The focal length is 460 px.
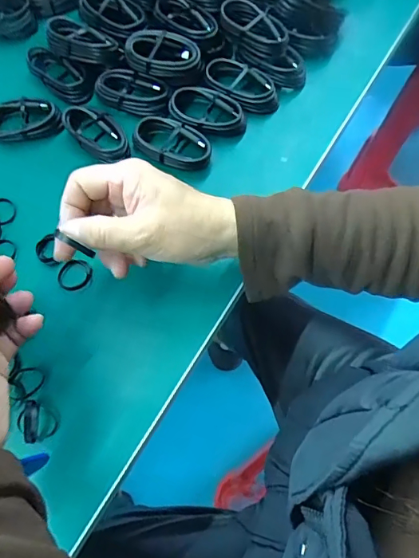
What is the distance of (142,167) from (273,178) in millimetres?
153

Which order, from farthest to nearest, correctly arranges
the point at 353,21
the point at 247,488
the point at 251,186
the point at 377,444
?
the point at 247,488, the point at 353,21, the point at 251,186, the point at 377,444

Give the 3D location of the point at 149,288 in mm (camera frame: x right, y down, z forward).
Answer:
(-50, 8, 383)

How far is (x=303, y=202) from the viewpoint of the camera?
1.031 feet

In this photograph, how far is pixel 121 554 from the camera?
1.700 ft

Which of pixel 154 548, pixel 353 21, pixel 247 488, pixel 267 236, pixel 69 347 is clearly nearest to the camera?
pixel 267 236

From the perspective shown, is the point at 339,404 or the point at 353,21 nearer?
the point at 339,404

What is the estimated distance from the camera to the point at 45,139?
0.427 m

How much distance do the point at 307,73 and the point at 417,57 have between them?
487 millimetres

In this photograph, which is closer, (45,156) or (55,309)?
(55,309)

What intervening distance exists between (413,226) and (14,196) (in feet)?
1.092

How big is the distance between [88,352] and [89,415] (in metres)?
0.049

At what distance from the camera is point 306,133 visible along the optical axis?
0.420m

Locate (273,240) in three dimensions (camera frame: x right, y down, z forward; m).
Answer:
(0.044, -0.027, 0.314)

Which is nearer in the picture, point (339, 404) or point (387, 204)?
point (339, 404)

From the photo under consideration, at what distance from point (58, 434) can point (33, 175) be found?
0.230 metres

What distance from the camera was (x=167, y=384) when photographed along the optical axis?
35.4cm

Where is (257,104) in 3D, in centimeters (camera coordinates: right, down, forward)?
(4.5, -16.3, 42.7)

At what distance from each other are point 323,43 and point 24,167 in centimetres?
31.2

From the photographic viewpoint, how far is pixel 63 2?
482 millimetres

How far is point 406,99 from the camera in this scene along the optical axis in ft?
2.989

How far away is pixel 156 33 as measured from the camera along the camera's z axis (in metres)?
0.419

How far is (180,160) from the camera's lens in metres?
0.402
